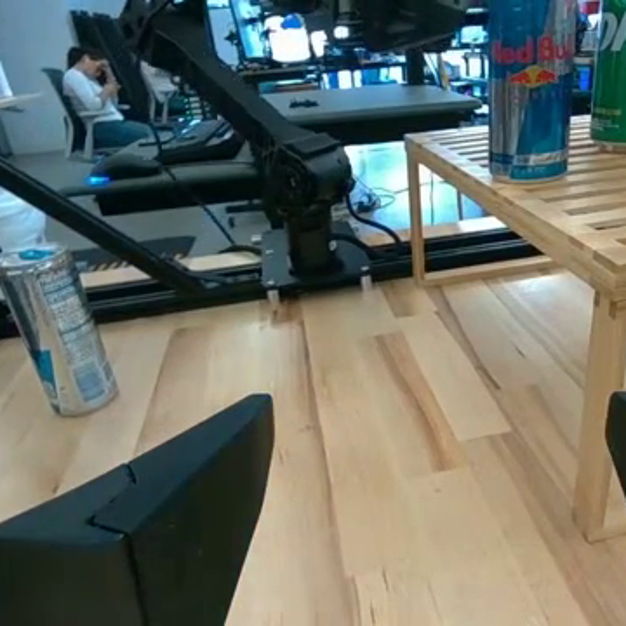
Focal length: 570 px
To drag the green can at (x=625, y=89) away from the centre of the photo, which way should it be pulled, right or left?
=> right
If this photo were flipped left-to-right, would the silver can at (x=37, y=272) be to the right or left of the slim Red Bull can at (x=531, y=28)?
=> right
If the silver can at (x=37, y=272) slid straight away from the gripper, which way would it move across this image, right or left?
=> left
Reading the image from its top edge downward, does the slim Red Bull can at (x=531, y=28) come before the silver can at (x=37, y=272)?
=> yes
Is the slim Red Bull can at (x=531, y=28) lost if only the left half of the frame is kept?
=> yes
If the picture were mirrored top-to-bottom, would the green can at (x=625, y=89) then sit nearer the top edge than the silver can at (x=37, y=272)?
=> no
